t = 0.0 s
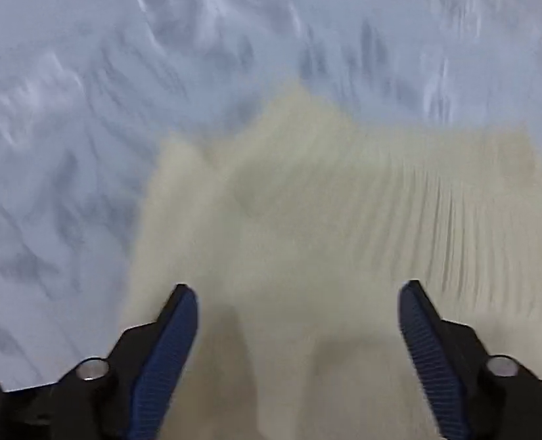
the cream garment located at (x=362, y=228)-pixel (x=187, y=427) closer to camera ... Pixel (x=187, y=427).
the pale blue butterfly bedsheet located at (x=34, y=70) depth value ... 23.1 cm.
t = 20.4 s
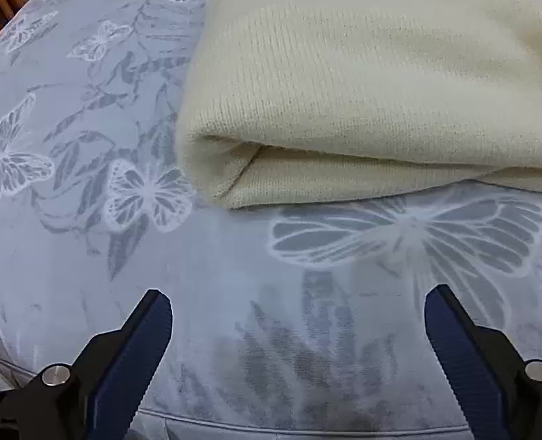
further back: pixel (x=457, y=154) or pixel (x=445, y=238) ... Pixel (x=445, y=238).
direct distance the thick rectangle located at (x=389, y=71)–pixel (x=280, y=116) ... 6.0 cm.
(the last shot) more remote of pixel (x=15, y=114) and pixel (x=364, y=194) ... Pixel (x=15, y=114).
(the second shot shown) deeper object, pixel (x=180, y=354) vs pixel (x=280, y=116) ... Pixel (x=180, y=354).
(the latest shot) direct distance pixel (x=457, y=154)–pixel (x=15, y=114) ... 38.0 cm.
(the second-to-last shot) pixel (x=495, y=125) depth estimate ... 25.4 cm.
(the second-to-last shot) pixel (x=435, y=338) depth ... 8.8 cm.
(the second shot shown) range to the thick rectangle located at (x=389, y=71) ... 18.1 cm.
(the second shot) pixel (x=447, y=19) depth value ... 18.6 cm.
